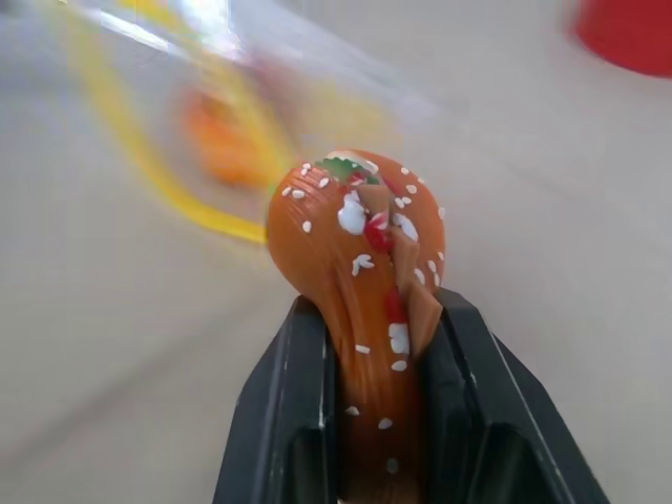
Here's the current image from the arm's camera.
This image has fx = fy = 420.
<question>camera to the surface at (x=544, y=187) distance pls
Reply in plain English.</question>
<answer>About 0.202 meters.</answer>
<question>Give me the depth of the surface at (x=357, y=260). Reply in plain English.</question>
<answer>Maybe 0.067 meters.</answer>
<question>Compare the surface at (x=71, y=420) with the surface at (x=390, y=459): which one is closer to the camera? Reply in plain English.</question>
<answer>It looks like the surface at (x=390, y=459) is nearer.</answer>
